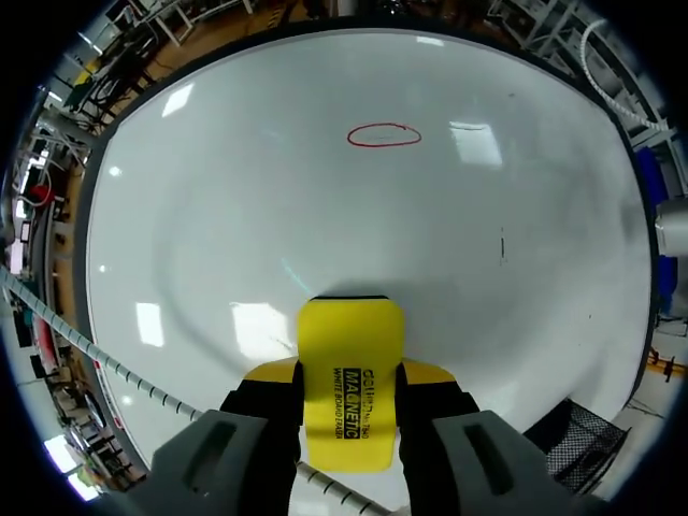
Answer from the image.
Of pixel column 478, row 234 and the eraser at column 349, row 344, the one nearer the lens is the eraser at column 349, row 344.
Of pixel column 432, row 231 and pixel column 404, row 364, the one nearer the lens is pixel column 404, row 364.
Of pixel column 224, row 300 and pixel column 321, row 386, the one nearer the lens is pixel column 321, row 386.
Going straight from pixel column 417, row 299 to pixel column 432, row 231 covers 40 millimetres.
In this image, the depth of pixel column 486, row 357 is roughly 120 millimetres.
